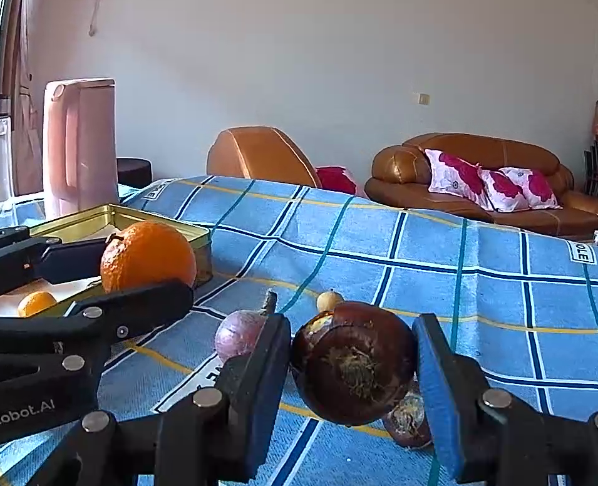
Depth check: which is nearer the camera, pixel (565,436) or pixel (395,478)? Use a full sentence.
Out of pixel (565,436) and pixel (395,478), closest to the camera is pixel (565,436).
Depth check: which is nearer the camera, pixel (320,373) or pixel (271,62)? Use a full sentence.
Out of pixel (320,373) and pixel (271,62), closest to the camera is pixel (320,373).
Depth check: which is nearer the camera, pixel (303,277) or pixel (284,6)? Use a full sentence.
Out of pixel (303,277) and pixel (284,6), closest to the camera is pixel (303,277).
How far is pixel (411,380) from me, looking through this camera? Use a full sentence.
The range from the camera to pixel (411,380) is 10.7 cm.
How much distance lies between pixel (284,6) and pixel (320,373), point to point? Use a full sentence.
The real-world distance between pixel (284,6) and pixel (320,373) is approximately 274.8 cm.
